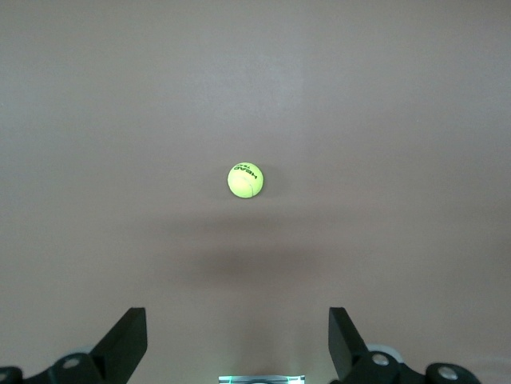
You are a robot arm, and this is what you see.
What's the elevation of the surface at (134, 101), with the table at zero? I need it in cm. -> Its height is 0.0 cm.
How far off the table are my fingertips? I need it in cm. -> The drop is 45.9 cm.
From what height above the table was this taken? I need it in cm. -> It's 61.0 cm up.
